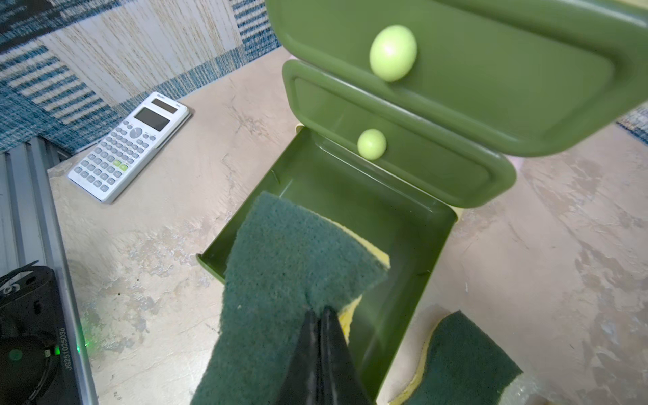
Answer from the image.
Input: Estimate the camera's range to the spot at (326,164). Answer in a sentence.
Output: It's 12.4 inches away.
Input: Estimate the camera's range to the spot at (131,13). Tell me briefly.
Output: Looks like 12.9 inches.
Input: Estimate depth: the spot at (562,115). Tell me briefly.
Output: Maybe 4.2 inches.
Input: i need the depth for the spot at (183,186)
Answer in a sentence.
Output: I'd estimate 12.6 inches.
